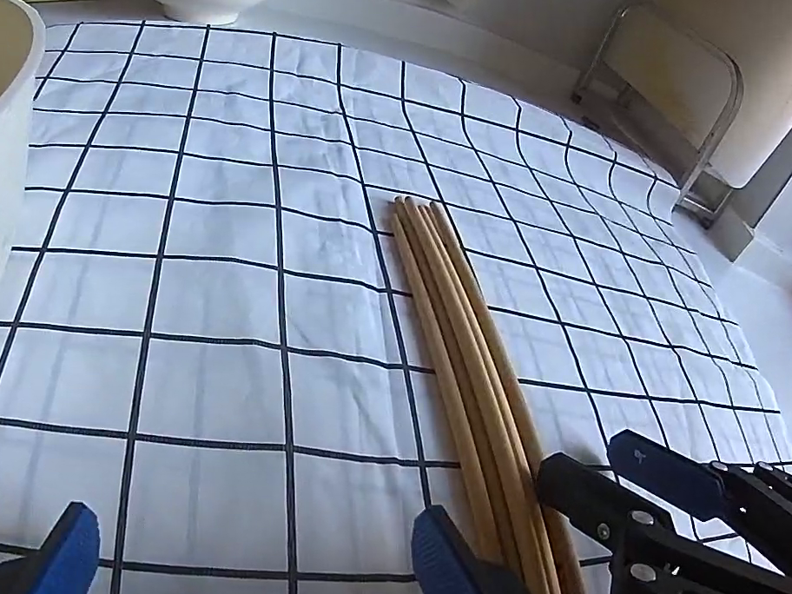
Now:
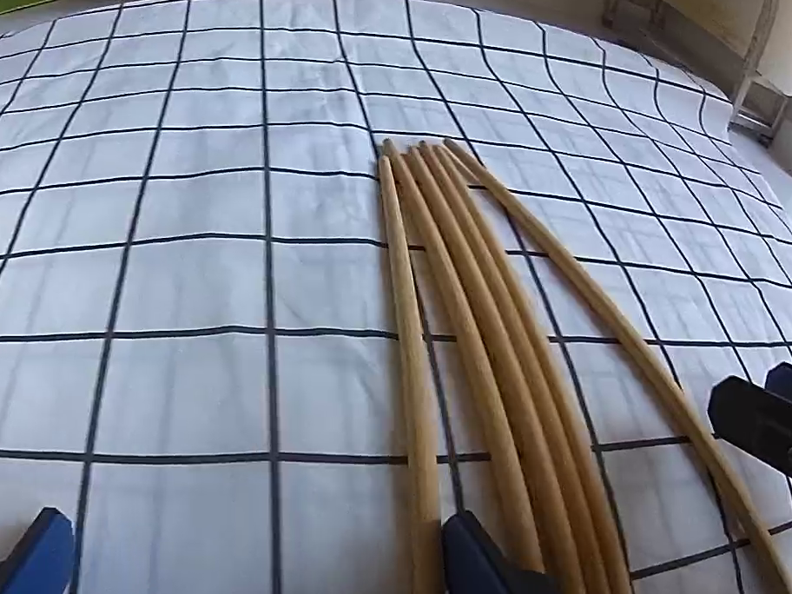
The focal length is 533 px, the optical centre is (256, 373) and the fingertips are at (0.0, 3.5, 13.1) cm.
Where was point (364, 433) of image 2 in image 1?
[357, 438]
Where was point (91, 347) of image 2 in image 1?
[130, 343]
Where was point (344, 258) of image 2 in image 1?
[342, 295]
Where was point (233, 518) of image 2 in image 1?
[257, 494]
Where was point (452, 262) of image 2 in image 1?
[432, 307]
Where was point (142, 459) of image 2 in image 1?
[180, 441]
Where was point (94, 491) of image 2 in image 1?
[137, 464]
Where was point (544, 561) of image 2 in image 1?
[507, 556]
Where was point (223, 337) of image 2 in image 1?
[245, 347]
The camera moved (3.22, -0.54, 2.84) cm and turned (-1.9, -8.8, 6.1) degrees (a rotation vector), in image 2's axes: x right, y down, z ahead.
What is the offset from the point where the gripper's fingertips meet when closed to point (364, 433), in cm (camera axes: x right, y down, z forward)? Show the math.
Same point in image 1: (357, 438)
Lens distortion: small
Corrected for the turn = (357, 438) rotated by (1.9, 8.8, -6.1) degrees = (450, 407)
Disparity in x = 450 - 364 = 86 px
Pixels from centre = 450 - 256 = 194 px
Depth = (focal length · move right - pixels from centre · move ahead) / disparity = (533 · 3.22 - 194 · 2.84) / 86 = (1716.26 - 550.96) / 86 = 1165.3 / 86 = 13.5 cm
Right of the camera = (x - centre x) · depth / focal length = (364 - 256) · 13.5 / 533 = 2.7 cm
Down from the camera = (y - centre y) · depth / focal length = (433 - 373) · 13.5 / 533 = 1.5 cm
From the fingertips = (right, down, depth) - fingertips = (2.7, 1.5, 13.5) - (0.0, 3.5, 13.1) = (2.7, -2.0, 0.4) cm
Between the fingers? maybe
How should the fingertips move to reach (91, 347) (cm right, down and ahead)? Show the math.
Same point in image 1: (130, 343)
Lens distortion: small
Corrected for the turn = (130, 343) rotated by (1.9, 8.8, -6.1) degrees = (210, 335)
Disparity in x = 210 - 91 = 119 px
Pixels from centre = 210 - 256 = -46 px
Depth = (focal length · move right - pixels from centre · move ahead) / disparity = (533 · 3.22 - (-46) · 2.84) / 119 = (1716.26 - (-130.64)) / 119 = 1846.9 / 119 = 15.5 cm
Right of the camera ≈ -5.0 cm
Down from the camera ≈ -0.8 cm
From the fingertips = (right, down, depth) - fingertips = (-5.0, -0.8, 15.5) - (0.0, 3.5, 13.1) = (-5.0, -4.3, 2.4) cm
Between the fingers? no
